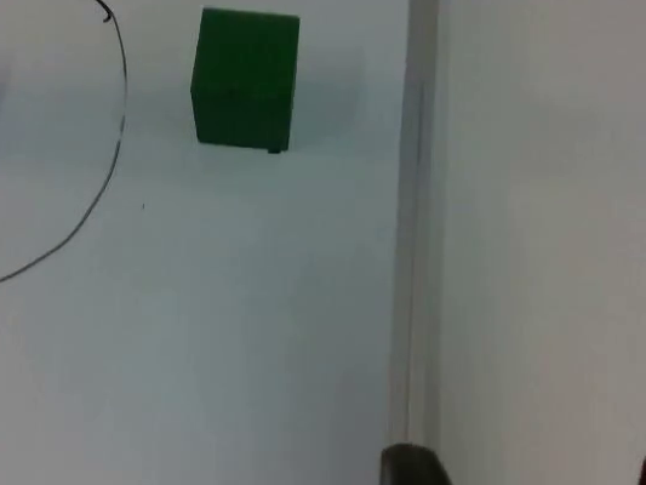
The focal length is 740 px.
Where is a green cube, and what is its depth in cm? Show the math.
Position in the image: (243, 87)
Edge pixels: (237, 146), (251, 12)
Size in the image = sqrt((251 - 237)^2 + (146 - 12)^2) = 135 px
Actual size ≈ 6.8 cm
Distance from the camera = focal length * actual size / size in the image = 740 * 6.8 / 135 = 37.3 cm
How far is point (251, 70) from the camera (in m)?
0.36
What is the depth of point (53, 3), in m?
0.44
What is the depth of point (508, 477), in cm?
34.4
